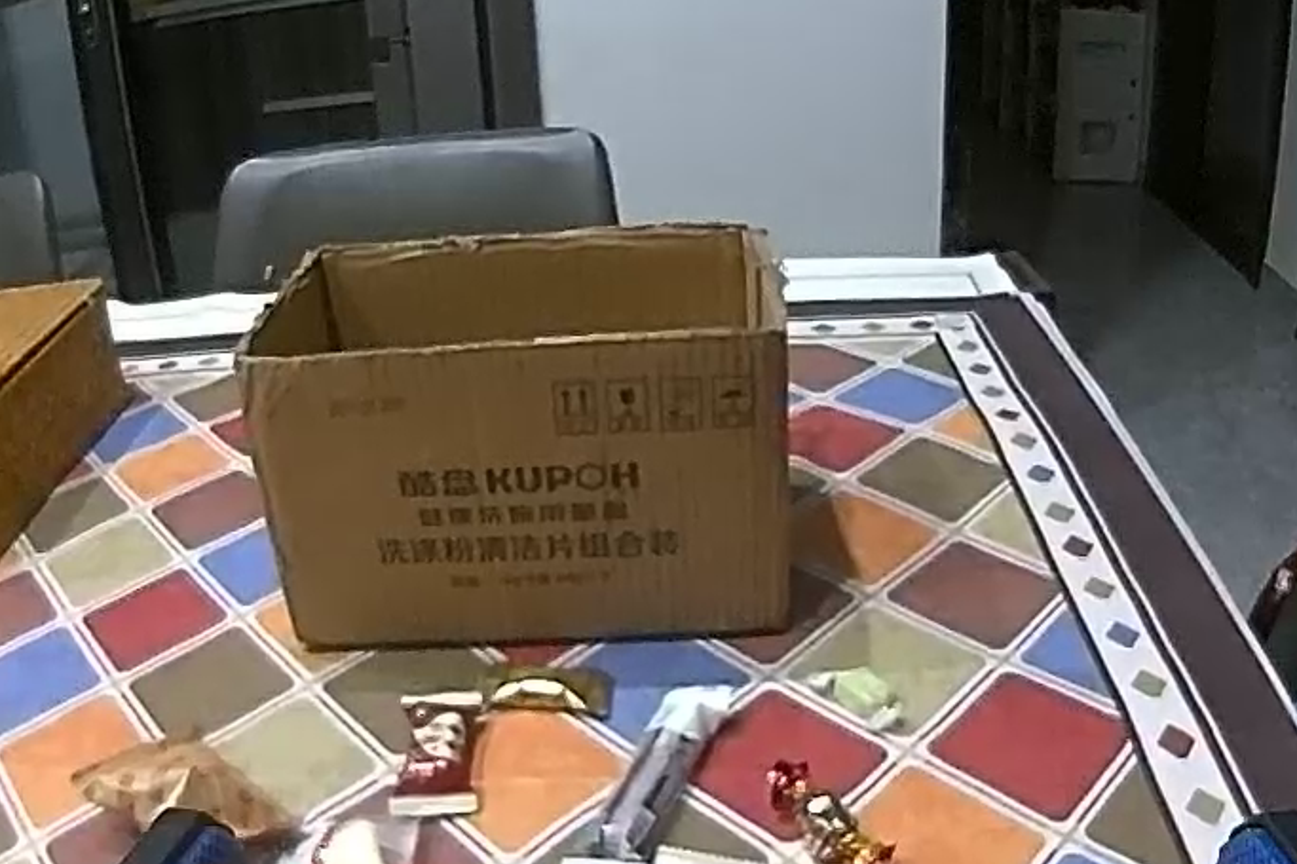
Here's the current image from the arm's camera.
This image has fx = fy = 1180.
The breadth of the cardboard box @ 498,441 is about 0.225 meters.
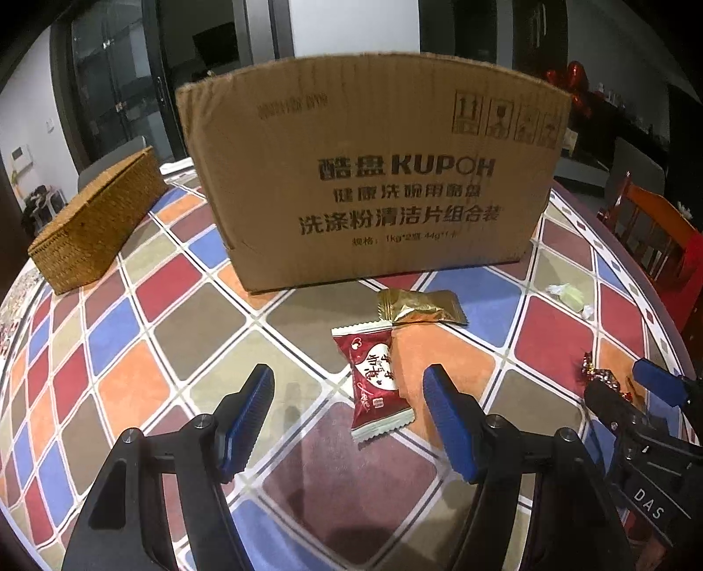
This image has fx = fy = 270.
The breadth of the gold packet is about 0.019 meters.
